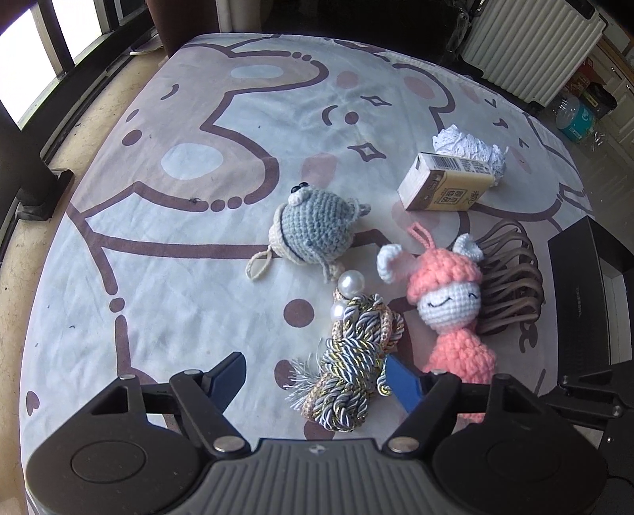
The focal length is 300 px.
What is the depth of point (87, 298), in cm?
19.3
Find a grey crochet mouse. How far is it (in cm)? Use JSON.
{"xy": [313, 230], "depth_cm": 17.8}
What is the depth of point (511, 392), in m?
0.079
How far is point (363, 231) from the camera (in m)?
0.235
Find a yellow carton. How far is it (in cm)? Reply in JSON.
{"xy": [444, 186], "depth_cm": 21.4}
